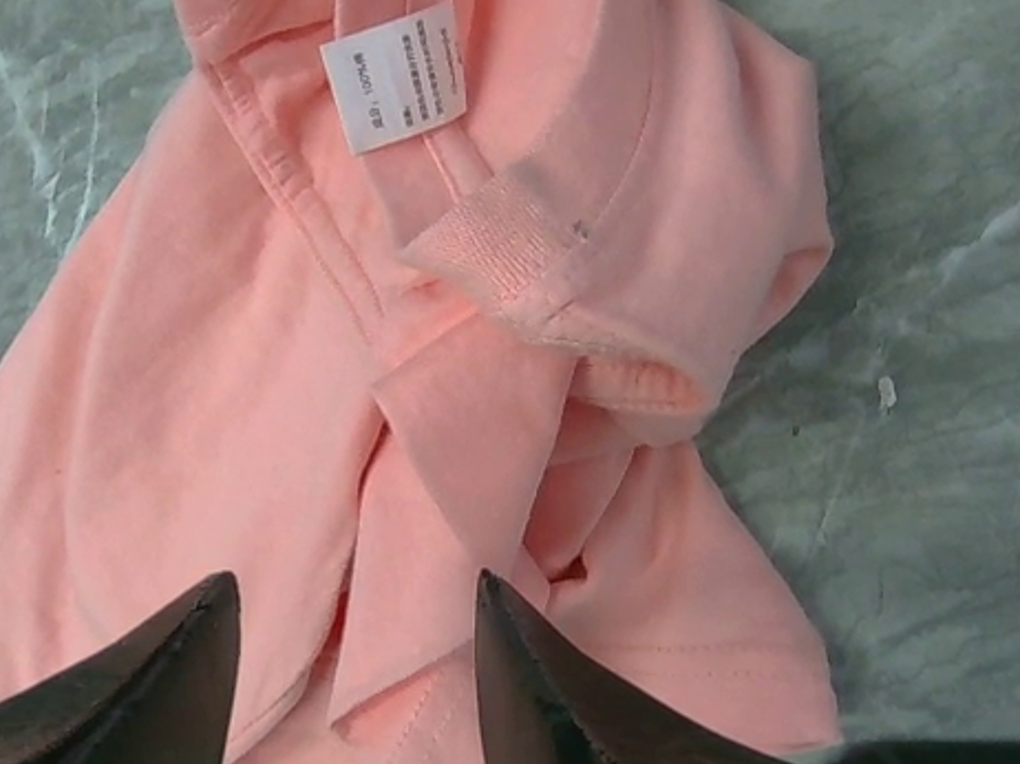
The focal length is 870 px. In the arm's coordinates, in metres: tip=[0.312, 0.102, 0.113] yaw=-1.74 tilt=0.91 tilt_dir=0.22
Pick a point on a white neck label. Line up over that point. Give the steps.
White neck label: at (394, 71)
Where the gripper would land: (450, 565)
Gap right in the image ≈ -0.017 m
Gap up in the image ≈ 0.110 m
Image right, in the arm's axes = (cos(yaw), sin(yaw)) = (cos(-1.74), sin(-1.74)) = (-0.168, -0.986)
Image up, in the arm's axes = (-sin(yaw), cos(yaw)) = (0.986, -0.168)
Move = gap right × image right + gap up × image up = -0.017 × (-0.168, -0.986) + 0.110 × (0.986, -0.168) = (0.111, -0.002) m
Target = tip + move = (0.312, 0.102) + (0.111, -0.002) = (0.423, 0.100) m
Distance to move = √(0.111² + (-0.002)²) = 0.111 m
Already lined up (within 0.02 m)? 0.111 ≥ 0.02, so no
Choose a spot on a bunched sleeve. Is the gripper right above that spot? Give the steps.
Bunched sleeve: at (588, 321)
Where the gripper would land: (450, 565)
Gap right in the image ≈ 0.033 m
Gap up in the image ≈ 0.048 m
Image right, in the arm's axes = (cos(yaw), sin(yaw)) = (cos(-1.74), sin(-1.74)) = (-0.168, -0.986)
Image up, in the arm's axes = (-sin(yaw), cos(yaw)) = (0.986, -0.168)
Move = gap right × image right + gap up × image up = 0.033 × (-0.168, -0.986) + 0.048 × (0.986, -0.168) = (0.042, -0.041) m
Target = tip + move = (0.312, 0.102) + (0.042, -0.041) = (0.354, 0.061) m
Distance to move = √(0.042² + (-0.041)²) = 0.059 m
Lined up (within 0.02 m)? 0.059 ≥ 0.02, so no
